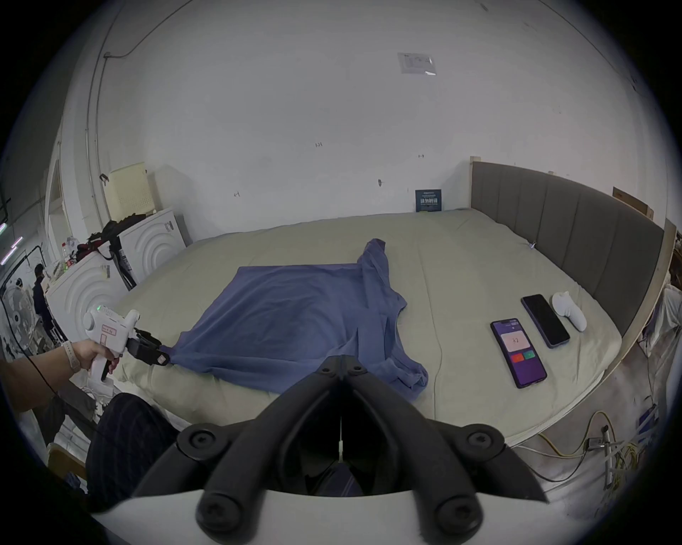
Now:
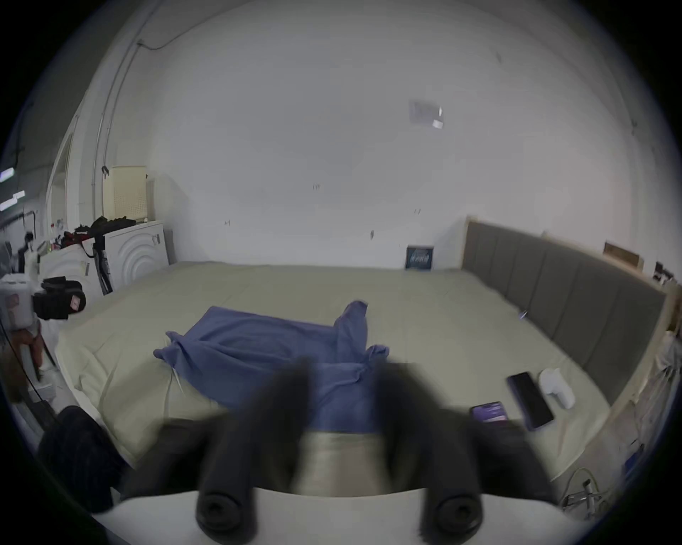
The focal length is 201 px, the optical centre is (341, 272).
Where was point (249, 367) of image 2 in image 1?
[286, 309]
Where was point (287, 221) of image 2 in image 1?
[295, 181]
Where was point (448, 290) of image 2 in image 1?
[459, 227]
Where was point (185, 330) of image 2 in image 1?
[219, 294]
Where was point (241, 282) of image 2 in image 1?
[262, 244]
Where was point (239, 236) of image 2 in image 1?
[250, 204]
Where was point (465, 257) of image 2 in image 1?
[473, 196]
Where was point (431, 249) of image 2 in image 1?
[439, 191]
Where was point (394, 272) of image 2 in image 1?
[406, 215]
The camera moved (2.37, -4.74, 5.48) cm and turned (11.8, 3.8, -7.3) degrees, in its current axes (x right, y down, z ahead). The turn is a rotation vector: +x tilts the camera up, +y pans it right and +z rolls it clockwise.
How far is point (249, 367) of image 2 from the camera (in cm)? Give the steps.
In image 1: (286, 309)
Lens distortion: too large to triangulate
Depth ≈ 39.8 cm
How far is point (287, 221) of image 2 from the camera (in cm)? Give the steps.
In image 1: (295, 181)
Lens distortion: too large to triangulate
Depth ≈ 121.1 cm
